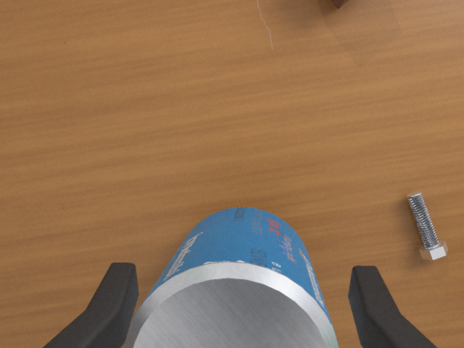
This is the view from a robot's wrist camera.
Q: How much does the wrist need to advance for the fingertips to be even with the can? (in centimeters)
A: 1.4 cm
Q: What's the planar correction from the current tool axis to the can? (in centimeters)
A: left by 0.3 cm and down by 1.5 cm
Q: In the wrist camera, up or down from the end effector centerline, how far is pixel column 85, row 64? (in centimeters)
A: up by 1.9 cm
Q: Tool tip moves 17 cm along its heading. Still short of the bolt afterwards?
A) Yes
B) No
A: B
Q: Tell me the sideways distance I'd have to cover to line up with the bolt.
A) left by 9.4 cm
B) right by 9.4 cm
A: B
Q: How far ahead of the fingertips is pixel column 85, row 64, measured along the gripper's pointing direction?
A) 23.2 cm
B) 35.9 cm
C) 14.9 cm
A: C
Q: Where does pixel column 85, row 64 sit laterally compared with the fingertips?
A) left by 8.6 cm
B) right by 8.6 cm
A: A
